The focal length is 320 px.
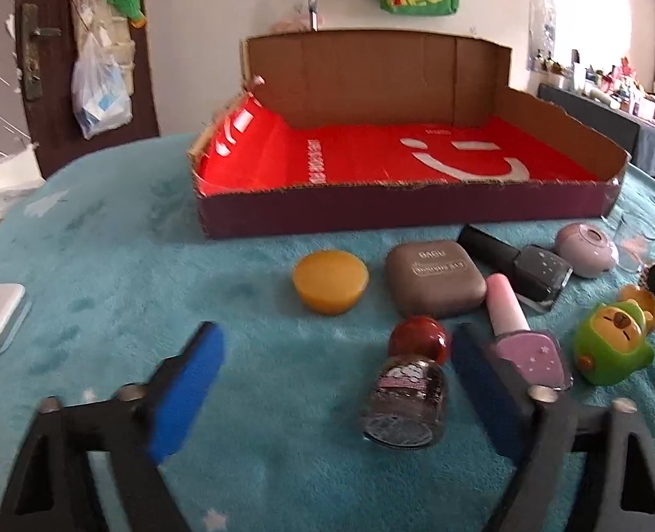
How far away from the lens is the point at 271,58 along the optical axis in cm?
34.3

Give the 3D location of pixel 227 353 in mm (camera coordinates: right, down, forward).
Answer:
(-47, 41, 142)

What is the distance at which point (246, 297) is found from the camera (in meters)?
0.170

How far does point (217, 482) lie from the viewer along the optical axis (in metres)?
0.094

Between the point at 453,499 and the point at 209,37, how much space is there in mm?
1450

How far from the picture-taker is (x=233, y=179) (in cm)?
23.5

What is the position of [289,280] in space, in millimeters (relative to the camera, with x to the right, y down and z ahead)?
(-21, 8, 180)

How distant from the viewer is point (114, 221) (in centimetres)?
24.3

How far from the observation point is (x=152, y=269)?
0.189m

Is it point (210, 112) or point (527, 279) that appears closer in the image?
point (527, 279)

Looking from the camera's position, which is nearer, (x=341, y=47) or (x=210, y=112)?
(x=341, y=47)

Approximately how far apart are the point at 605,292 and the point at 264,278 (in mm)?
223

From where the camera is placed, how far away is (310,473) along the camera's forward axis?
0.323ft

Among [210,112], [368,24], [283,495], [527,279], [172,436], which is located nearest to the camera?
[172,436]

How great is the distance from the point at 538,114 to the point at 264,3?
117.1cm

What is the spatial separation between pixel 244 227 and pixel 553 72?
1.728m

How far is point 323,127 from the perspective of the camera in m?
0.405
